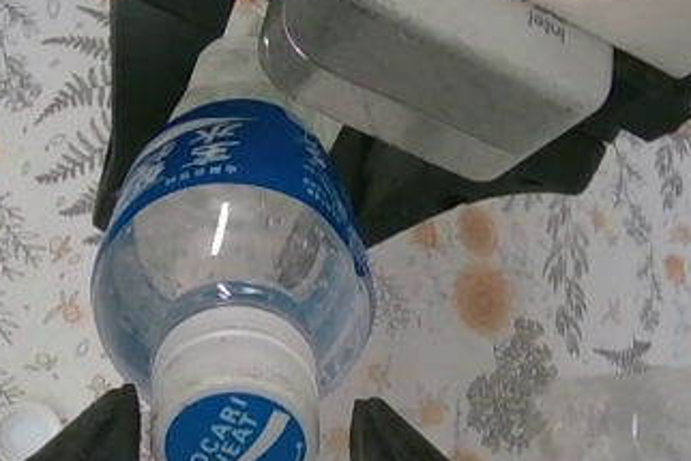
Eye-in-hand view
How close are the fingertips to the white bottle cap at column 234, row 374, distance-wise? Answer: 1.2 cm
